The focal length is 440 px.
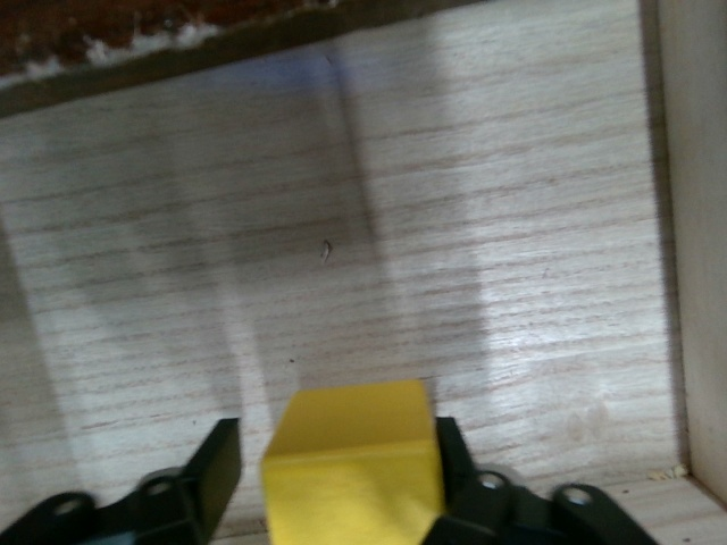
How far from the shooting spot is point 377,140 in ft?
0.49

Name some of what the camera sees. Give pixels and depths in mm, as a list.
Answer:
- drawer floor (456, 228): 154 mm
- block (351, 460): 117 mm

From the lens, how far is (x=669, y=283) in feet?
0.51

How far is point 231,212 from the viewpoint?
15.6cm

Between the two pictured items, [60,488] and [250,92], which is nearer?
[250,92]

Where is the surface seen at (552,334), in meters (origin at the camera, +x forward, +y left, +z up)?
(0.159, -0.068, -0.022)

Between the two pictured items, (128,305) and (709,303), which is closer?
(709,303)

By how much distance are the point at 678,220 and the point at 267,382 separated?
0.511ft

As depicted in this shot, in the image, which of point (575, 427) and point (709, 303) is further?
point (575, 427)

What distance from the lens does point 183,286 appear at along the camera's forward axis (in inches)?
6.35

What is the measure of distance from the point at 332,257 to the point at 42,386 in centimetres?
12.6

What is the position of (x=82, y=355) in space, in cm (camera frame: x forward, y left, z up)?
(16.7, 10.9, -3.1)

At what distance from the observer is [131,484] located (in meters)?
0.18

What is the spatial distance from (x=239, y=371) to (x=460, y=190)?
4.14 inches

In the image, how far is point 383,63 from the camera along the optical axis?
146 millimetres

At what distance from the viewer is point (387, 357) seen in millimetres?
163

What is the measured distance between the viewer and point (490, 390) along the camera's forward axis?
163mm

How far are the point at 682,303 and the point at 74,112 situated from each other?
22.3 centimetres
